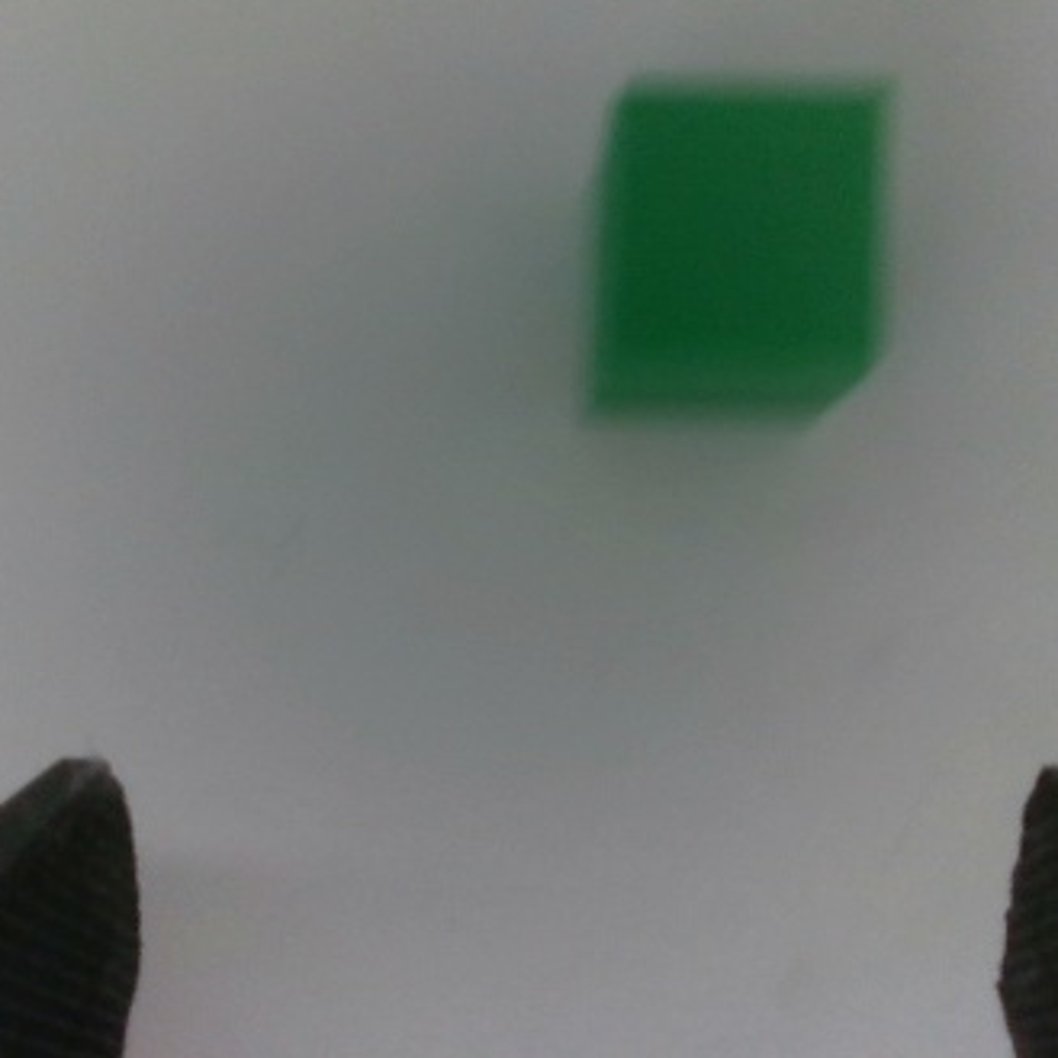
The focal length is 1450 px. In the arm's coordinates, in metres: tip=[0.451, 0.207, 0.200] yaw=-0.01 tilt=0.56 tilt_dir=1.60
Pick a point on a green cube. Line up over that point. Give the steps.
Green cube: pixel (738, 319)
Where the gripper would land: (547, 816)
Offset right in the image: about 0.031 m
Offset up in the image: about 0.082 m
Image right, in the arm's axes = (cos(yaw), sin(yaw)) = (cos(-0.01), sin(-0.01)) = (1.000, -0.010)
Image up, in the arm's axes = (-sin(yaw), cos(yaw)) = (0.010, 1.000)
Move = offset right * image right + offset up * image up = 0.031 * (1.000, -0.010) + 0.082 * (0.010, 1.000) = (0.032, 0.082) m
New position = tip + move = (0.451, 0.207) + (0.032, 0.082) = (0.483, 0.289) m
Distance to move = sqrt(0.032^2 + 0.082^2) = 0.088 m
Lined up before the move (within 0.02 m)? 0.088 >= 0.02, so no
